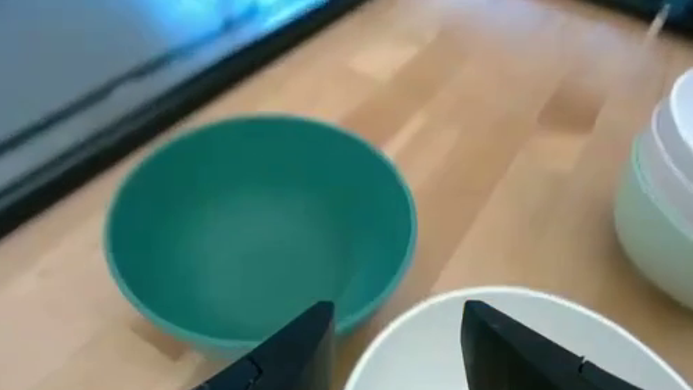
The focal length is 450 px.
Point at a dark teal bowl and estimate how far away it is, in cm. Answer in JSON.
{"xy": [259, 236], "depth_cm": 28.9}
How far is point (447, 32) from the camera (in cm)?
52.0
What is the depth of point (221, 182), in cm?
27.3
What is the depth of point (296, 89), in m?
0.419
